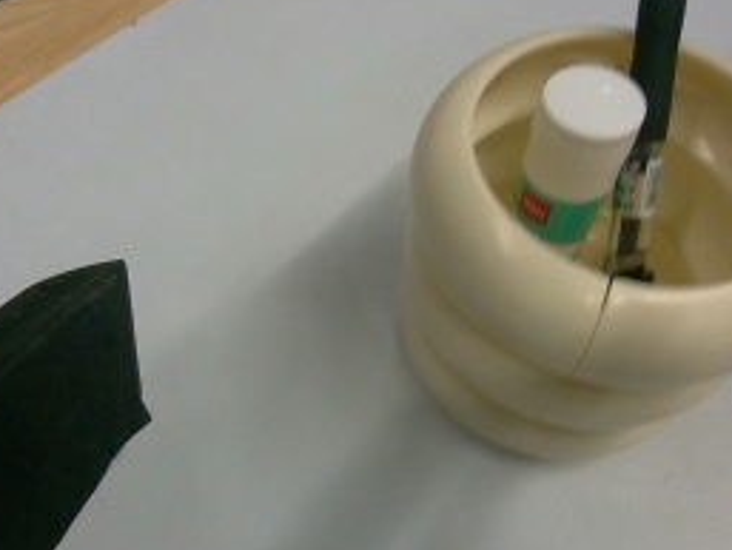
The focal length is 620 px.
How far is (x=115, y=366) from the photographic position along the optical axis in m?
0.082

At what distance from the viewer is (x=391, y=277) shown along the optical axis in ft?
0.789

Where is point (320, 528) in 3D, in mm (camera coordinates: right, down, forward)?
(-14, 80, 196)

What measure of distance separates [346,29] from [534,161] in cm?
18.5

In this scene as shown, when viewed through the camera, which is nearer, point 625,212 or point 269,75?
point 625,212

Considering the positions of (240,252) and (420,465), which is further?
(240,252)

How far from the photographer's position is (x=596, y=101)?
0.151m

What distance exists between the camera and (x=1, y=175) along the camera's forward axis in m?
0.266

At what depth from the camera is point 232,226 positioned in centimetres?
25.3

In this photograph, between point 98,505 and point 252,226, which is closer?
point 98,505

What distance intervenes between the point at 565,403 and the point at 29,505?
0.127 m

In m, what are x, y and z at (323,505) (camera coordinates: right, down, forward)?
(-0.014, 0.074, 0.200)

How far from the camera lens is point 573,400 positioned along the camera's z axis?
157mm

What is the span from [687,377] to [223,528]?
14.3 cm

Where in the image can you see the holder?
(531,323)

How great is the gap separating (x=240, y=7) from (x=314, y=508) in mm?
251

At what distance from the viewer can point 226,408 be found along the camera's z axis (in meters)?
0.215

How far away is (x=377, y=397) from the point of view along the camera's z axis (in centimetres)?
21.7
